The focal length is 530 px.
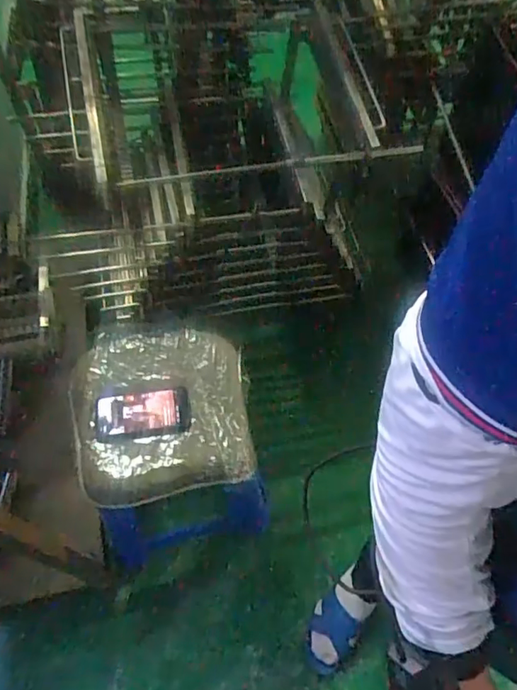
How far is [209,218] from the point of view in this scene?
110.1cm

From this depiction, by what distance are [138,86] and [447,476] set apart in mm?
1580

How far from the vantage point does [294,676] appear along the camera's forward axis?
109.7cm

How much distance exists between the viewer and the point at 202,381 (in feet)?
3.210

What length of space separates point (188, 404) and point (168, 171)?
609 mm

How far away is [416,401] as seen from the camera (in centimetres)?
28.4

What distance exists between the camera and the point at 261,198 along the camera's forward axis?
108.1cm

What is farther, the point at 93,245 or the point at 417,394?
the point at 93,245

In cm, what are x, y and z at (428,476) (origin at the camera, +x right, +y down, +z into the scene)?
(9.8, 7.6, 30.7)

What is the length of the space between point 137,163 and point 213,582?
96.1 cm

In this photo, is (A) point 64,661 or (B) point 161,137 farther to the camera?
(B) point 161,137

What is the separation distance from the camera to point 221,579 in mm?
1173

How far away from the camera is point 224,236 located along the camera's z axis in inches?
44.71

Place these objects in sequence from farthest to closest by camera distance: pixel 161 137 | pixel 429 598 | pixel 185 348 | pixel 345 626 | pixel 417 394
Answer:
pixel 161 137, pixel 345 626, pixel 185 348, pixel 429 598, pixel 417 394

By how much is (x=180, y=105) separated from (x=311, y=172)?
62.1 cm

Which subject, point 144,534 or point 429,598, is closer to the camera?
point 429,598

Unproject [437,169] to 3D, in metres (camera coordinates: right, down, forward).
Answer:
(0.381, -0.375, 1.140)

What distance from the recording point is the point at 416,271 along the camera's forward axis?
140.2 cm

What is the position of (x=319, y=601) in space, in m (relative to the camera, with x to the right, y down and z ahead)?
(0.131, 0.554, 1.149)

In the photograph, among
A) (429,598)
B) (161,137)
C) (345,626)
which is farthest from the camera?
(161,137)

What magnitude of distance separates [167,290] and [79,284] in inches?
7.76

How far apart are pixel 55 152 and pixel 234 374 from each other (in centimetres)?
85.7

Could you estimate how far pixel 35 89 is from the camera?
135.8 centimetres
